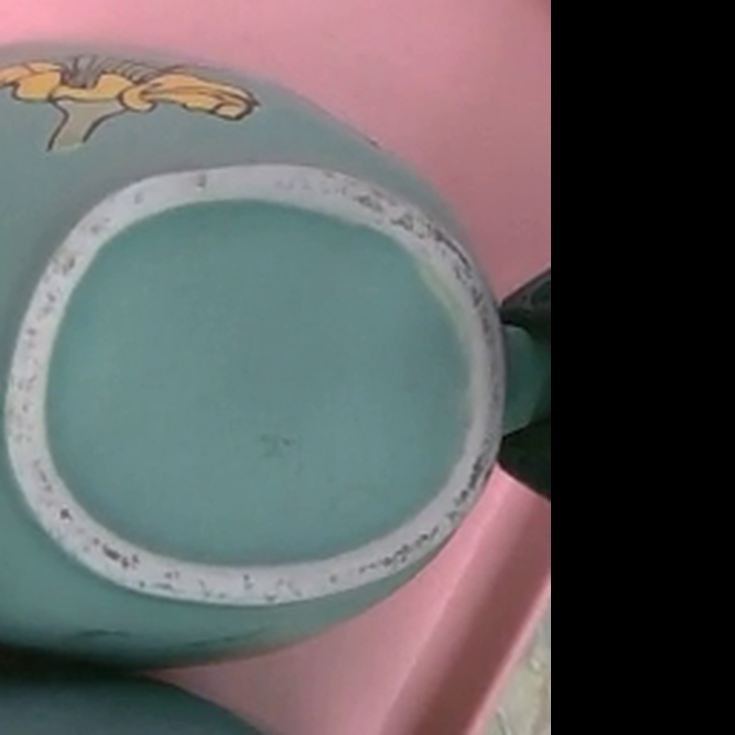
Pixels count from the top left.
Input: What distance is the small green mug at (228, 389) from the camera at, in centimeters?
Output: Approximately 10.6 centimeters.
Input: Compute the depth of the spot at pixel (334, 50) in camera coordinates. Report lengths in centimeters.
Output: I'd estimate 17.0 centimeters.
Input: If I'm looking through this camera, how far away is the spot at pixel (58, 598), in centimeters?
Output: Somewhere near 11.1 centimeters.
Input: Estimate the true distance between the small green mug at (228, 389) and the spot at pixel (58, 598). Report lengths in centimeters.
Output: Straight line: 2.6 centimeters.
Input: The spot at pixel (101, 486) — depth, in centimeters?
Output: Depth: 10.4 centimeters.
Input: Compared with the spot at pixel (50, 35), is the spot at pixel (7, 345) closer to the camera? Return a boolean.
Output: True
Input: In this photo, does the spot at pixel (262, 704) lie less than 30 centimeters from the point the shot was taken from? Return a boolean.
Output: True
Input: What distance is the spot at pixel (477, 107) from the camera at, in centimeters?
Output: It's roughly 17.9 centimeters from the lens.
